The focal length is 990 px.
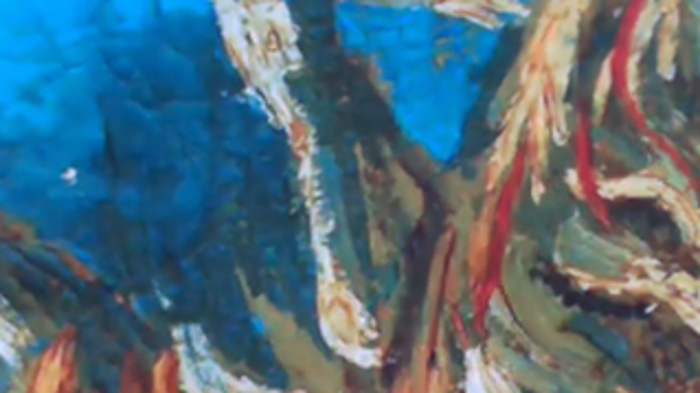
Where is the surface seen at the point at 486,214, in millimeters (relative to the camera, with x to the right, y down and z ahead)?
(40, 5, 289)

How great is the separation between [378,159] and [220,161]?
0.148 ft

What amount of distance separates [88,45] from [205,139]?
0.04 metres

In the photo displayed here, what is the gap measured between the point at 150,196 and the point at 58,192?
0.03 metres

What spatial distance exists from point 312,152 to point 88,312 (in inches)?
3.09

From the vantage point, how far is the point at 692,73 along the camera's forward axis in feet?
0.95

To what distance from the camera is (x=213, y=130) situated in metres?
0.28

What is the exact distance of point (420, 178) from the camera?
0.944 feet

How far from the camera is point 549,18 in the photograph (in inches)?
11.32

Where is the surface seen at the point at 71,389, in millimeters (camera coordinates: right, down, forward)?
(-80, 55, 284)

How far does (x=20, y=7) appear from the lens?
0.28 meters

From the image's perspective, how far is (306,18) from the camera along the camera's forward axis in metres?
0.28

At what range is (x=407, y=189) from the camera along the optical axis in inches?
11.32

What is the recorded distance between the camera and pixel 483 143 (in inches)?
11.34

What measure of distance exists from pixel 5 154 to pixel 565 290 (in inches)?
6.47

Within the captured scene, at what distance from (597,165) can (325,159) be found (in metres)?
0.08

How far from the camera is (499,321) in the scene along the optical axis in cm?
29.0

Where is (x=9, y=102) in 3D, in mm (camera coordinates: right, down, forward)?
(-94, -26, 279)
